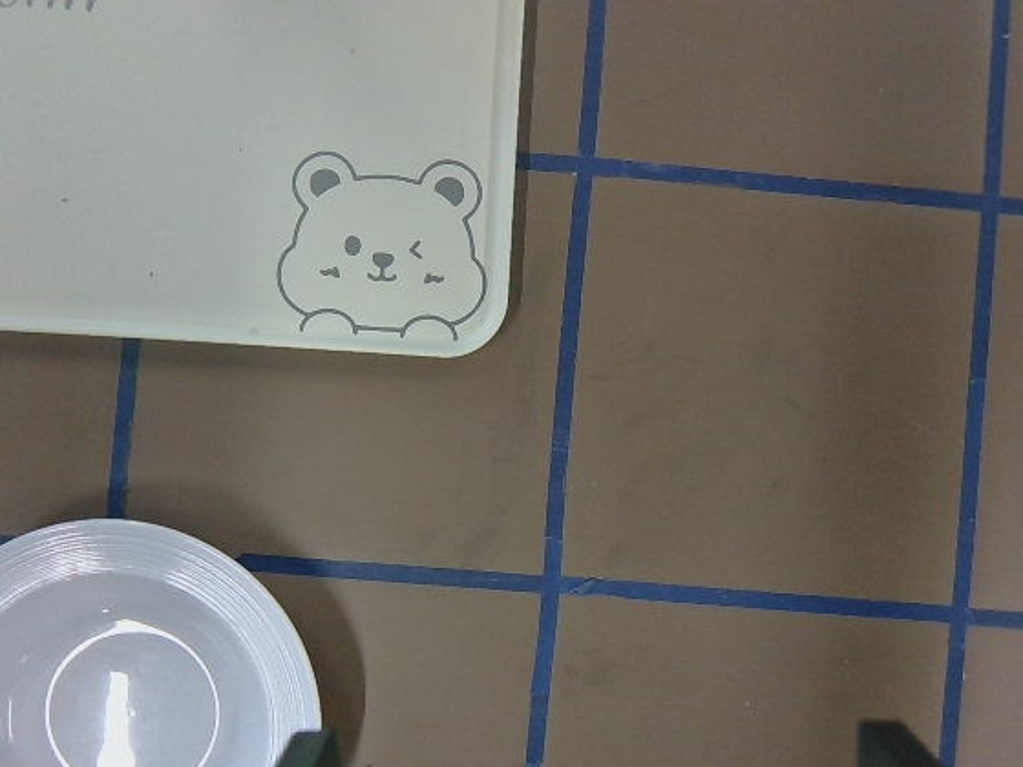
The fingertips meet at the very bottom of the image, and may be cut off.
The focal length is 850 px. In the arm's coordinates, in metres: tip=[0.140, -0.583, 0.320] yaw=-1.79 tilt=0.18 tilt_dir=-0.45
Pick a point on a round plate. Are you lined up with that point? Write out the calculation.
Round plate: pixel (130, 683)
Spot straight below the gripper: (531, 577)
Offset right in the image: about -0.223 m
Offset up in the image: about -0.053 m
Image right, in the arm's axes = (cos(yaw), sin(yaw)) = (cos(-1.79), sin(-1.79)) = (-0.217, -0.976)
Image up, in the arm's axes = (-sin(yaw), cos(yaw)) = (0.976, -0.217)
Move = offset right * image right + offset up * image up = -0.223 * (-0.217, -0.976) + (-0.053) * (0.976, -0.217) = (-0.003, 0.229) m
Target = tip + move = (0.140, -0.583) + (-0.003, 0.229) = (0.137, -0.354) m
Length of the move = sqrt((-0.003)^2 + 0.229^2) = 0.229 m
Lined up (within 0.02 m)? 0.229 >= 0.02, so no
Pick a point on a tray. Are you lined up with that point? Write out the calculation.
Tray: pixel (236, 172)
Spot straight below the gripper: (531, 577)
Offset right in the image: about -0.161 m
Offset up in the image: about 0.231 m
Image right, in the arm's axes = (cos(yaw), sin(yaw)) = (cos(-1.79), sin(-1.79)) = (-0.217, -0.976)
Image up, in the arm's axes = (-sin(yaw), cos(yaw)) = (0.976, -0.217)
Move = offset right * image right + offset up * image up = -0.161 * (-0.217, -0.976) + 0.231 * (0.976, -0.217) = (0.260, 0.107) m
Target = tip + move = (0.140, -0.583) + (0.260, 0.107) = (0.400, -0.476) m
Length of the move = sqrt(0.260^2 + 0.107^2) = 0.281 m
Lined up (within 0.02 m)? 0.281 >= 0.02, so no
